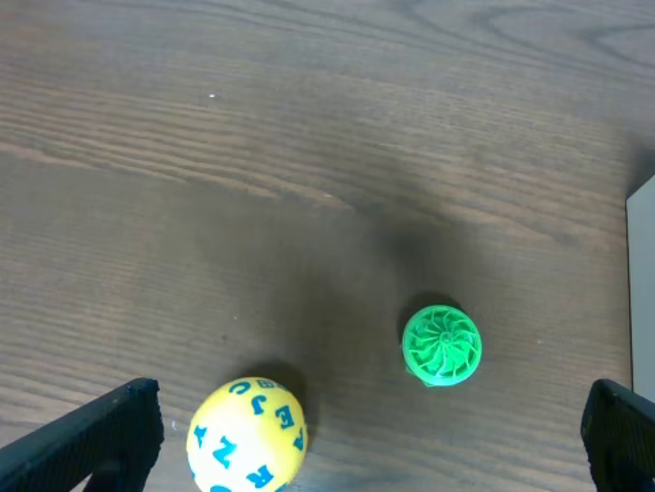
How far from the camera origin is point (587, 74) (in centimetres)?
41.0

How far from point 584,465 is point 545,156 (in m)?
0.243

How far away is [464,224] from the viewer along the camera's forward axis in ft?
1.134

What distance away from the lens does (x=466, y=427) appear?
283 millimetres

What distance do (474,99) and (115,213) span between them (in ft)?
1.058

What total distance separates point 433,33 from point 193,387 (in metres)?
0.388

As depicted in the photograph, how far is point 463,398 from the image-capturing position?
291 mm

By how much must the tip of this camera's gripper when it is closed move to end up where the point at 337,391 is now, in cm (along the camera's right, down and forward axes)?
(0.0, 6.3, 20.1)

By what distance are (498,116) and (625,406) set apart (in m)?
0.364

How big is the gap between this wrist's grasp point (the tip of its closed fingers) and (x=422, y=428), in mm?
214

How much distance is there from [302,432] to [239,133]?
253mm

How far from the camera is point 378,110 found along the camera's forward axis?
1.302 feet

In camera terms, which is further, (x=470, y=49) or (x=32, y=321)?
(x=470, y=49)

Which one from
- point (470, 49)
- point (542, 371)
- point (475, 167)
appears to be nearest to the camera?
point (542, 371)

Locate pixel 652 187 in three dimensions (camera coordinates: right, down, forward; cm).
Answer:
(24.6, -4.4, 31.2)

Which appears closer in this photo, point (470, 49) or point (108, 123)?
point (108, 123)

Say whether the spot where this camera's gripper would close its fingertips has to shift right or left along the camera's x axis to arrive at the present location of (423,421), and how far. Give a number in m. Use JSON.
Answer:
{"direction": "right", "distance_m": 0.056}

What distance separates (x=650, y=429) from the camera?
0.067m

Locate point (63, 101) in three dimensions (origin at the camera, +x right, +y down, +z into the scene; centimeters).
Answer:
(-23.0, -12.6, 40.8)

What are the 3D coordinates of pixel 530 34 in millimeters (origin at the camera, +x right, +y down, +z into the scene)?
(207, -216, 434)

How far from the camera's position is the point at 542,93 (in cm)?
40.1

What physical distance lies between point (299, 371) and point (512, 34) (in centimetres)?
38.7

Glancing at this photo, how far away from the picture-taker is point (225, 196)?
36.3cm

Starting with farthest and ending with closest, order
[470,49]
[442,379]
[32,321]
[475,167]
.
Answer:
[470,49]
[475,167]
[32,321]
[442,379]

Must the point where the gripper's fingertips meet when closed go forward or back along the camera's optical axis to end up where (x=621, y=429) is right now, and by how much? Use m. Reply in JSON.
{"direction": "back", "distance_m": 0.023}

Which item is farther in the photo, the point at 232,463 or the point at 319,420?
the point at 319,420

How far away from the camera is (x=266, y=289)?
32.8 cm
